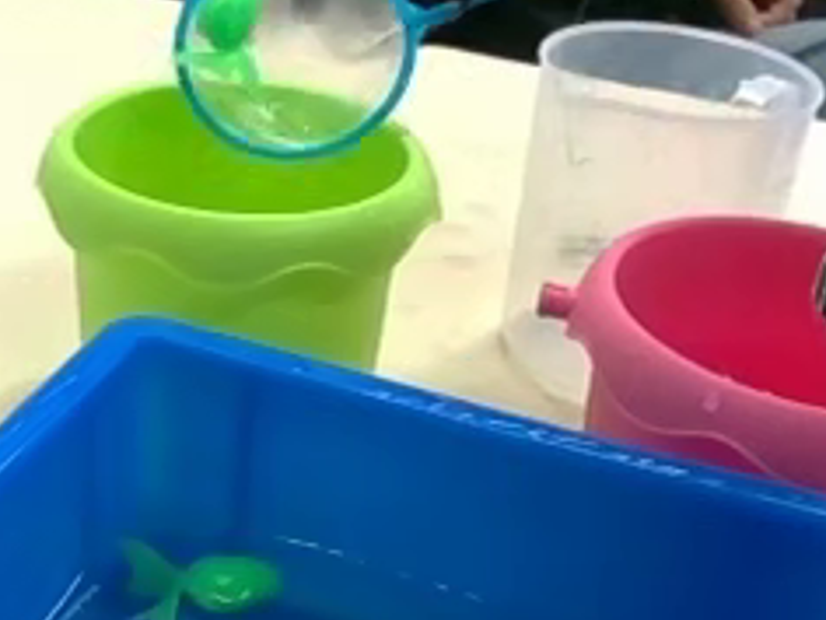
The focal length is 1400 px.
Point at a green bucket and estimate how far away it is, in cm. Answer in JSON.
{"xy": [190, 229], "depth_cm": 37.5}
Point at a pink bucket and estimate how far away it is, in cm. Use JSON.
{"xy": [673, 359], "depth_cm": 33.4}
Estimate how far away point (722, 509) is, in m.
0.302
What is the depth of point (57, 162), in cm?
39.3
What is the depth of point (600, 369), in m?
0.352
